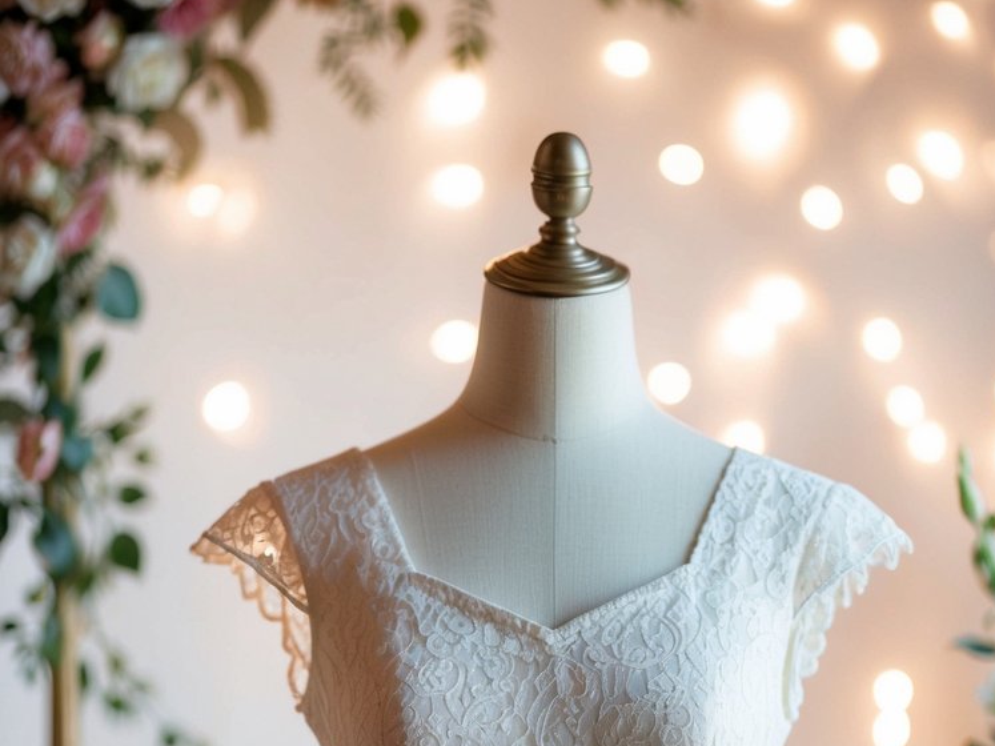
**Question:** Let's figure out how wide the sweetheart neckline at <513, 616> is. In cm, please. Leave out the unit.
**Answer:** 19.5

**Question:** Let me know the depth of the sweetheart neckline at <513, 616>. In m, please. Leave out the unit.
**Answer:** 1.641

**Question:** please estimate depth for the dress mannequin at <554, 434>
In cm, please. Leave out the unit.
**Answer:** 169.1

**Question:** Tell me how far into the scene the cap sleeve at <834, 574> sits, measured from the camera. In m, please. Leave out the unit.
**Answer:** 1.702

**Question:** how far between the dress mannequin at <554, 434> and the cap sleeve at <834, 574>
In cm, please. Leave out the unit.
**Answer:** 20.8

